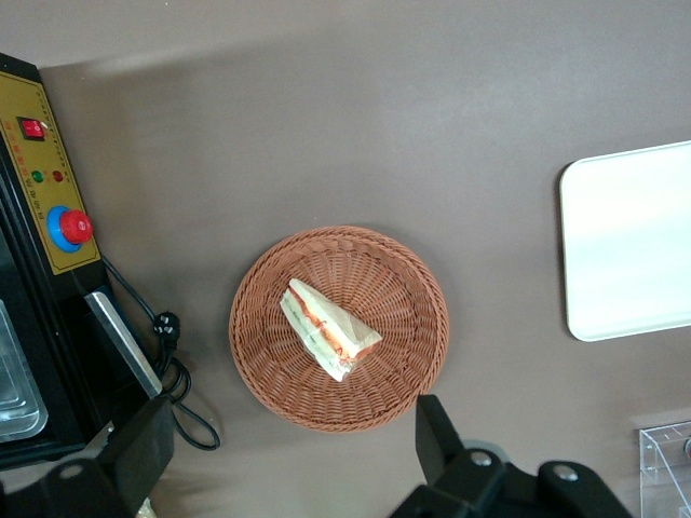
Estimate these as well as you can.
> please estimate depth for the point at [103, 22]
20.6 in
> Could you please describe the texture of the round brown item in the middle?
It has a woven wicker texture.
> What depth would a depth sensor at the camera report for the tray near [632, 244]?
23.2 in
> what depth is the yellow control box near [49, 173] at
19.6 in
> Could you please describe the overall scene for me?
A round brown basket holding a wrapped sandwich sits on a plain grey surface. To the left is a black machine with a yellow control panel and a black cable, and to the right are a white rectangular tray-like item and part of a clear container. Dark gripper parts show along the bottom edge.
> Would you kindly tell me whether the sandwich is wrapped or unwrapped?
Wrapped in clear film
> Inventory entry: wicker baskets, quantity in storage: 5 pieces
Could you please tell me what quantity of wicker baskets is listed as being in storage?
The entry lists 5 pieces in storage.
